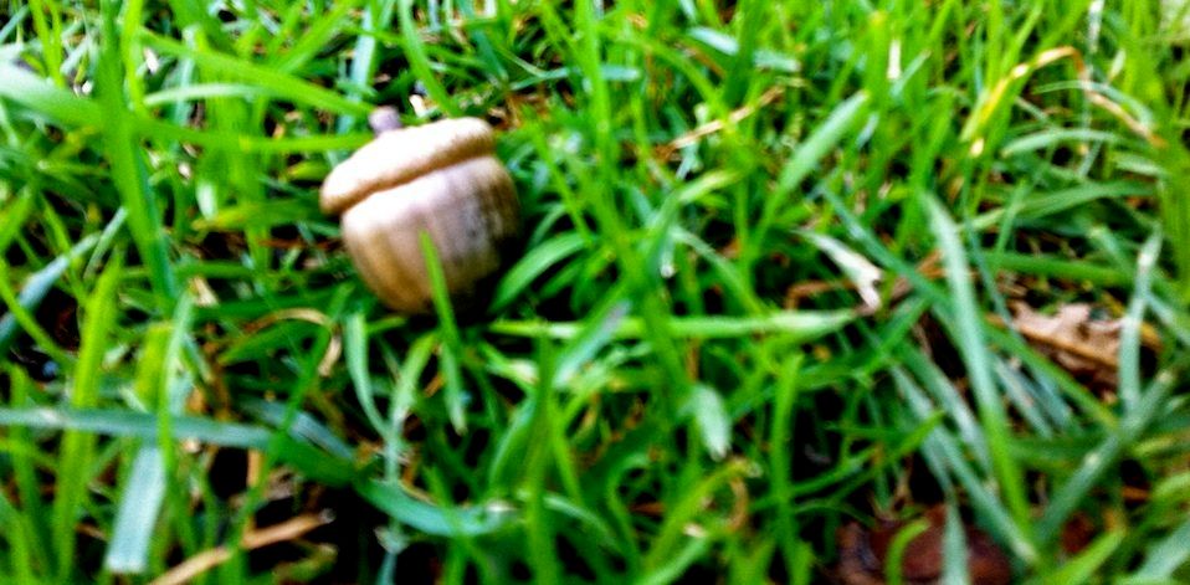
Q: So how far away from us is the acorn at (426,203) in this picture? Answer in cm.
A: Roughly 16.4 cm from the viewpoint.
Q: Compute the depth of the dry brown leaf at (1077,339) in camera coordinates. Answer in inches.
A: Maybe 6.3 in.
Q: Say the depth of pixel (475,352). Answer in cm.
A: Estimated at 16.6 cm.
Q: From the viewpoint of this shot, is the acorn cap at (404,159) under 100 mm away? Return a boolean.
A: False
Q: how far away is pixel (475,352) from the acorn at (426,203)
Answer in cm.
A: roughly 1.8 cm
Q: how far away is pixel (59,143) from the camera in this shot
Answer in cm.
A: The depth is 19.2 cm.
